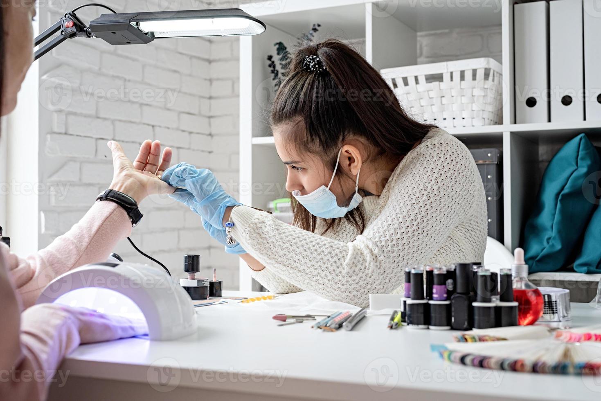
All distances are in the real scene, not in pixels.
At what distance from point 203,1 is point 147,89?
2.08 ft

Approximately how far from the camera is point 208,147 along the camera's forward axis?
9.37 feet

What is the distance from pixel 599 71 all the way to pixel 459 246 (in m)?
0.83

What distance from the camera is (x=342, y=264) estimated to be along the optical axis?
3.65ft

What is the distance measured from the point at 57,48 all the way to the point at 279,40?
821 millimetres

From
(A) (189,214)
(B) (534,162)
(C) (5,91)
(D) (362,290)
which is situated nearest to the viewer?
(C) (5,91)

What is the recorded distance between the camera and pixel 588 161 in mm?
1691

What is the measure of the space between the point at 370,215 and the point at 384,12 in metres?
0.88

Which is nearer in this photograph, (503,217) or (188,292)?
(188,292)

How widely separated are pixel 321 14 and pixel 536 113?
824 mm

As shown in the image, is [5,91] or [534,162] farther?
[534,162]

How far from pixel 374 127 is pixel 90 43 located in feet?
4.61

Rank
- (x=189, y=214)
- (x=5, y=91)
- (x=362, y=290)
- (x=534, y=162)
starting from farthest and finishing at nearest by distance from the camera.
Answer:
(x=189, y=214) → (x=534, y=162) → (x=362, y=290) → (x=5, y=91)

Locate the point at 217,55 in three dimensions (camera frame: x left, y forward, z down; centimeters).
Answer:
(42, 287, -73)

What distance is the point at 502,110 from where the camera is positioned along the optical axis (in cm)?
182

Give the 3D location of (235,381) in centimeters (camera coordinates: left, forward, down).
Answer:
(7, 58, 18)

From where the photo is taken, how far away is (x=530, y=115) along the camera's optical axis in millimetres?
1782

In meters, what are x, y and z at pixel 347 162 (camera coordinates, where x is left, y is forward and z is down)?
(-0.11, 1.37, -0.09)

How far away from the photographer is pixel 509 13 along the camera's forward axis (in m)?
1.79

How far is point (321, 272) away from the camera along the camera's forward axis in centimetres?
111

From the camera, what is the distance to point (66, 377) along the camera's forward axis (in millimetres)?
648

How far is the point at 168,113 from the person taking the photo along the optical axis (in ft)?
8.60

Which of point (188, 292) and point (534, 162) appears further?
point (534, 162)
